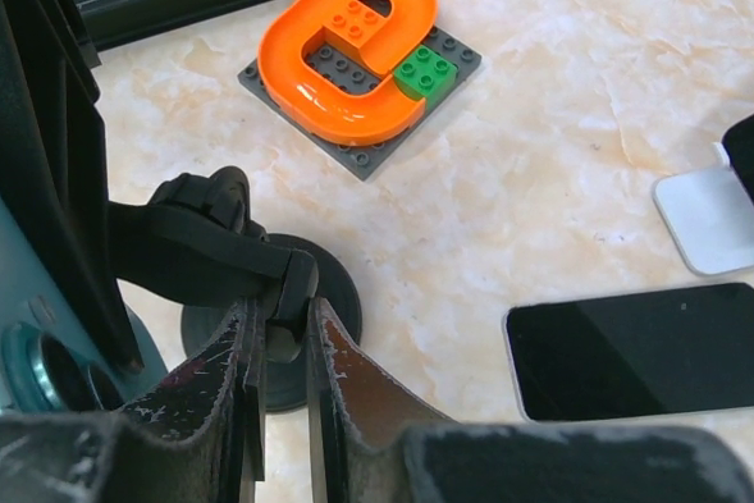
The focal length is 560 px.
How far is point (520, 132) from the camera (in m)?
0.384
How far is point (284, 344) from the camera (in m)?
0.139
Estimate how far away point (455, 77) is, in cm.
38.0
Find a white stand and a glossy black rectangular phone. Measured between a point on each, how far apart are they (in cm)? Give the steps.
White stand: at (726, 242), depth ≈ 33.3 cm
Glossy black rectangular phone: at (670, 351), depth ≈ 31.6 cm
Gap across the image ≈ 7.8 cm
Depth gap = 33.3 - 31.6 = 1.7 cm
Distance = √(gap across the image² + depth gap²) = √(7.8² + 1.7²) = 8.0 cm
